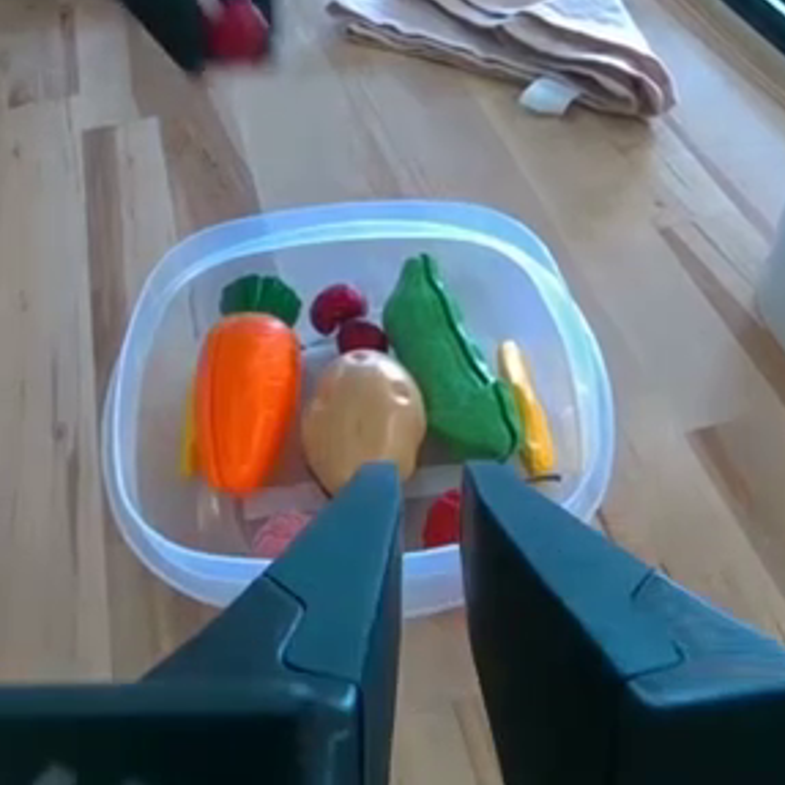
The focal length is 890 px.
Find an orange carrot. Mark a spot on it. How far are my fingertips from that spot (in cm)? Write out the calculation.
Where the fingertips would meet: pixel (434, 501), depth: about 10.9 cm
Orange carrot: pixel (244, 389), depth: about 34.7 cm
Ahead = object depth - fingertip depth = 34.7 - 10.9 = 23.8 cm
Right of the fingertips: about -5.1 cm
Down from the fingertips: about -0.3 cm
Straight-line distance = sqrt(ahead^2 + right^2 + down^2) = sqrt(23.8^2 + (-5.1)^2 + (-0.3)^2) = 24.3 cm
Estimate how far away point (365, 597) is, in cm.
7.0
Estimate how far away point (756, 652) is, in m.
0.06
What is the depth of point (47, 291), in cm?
44.0
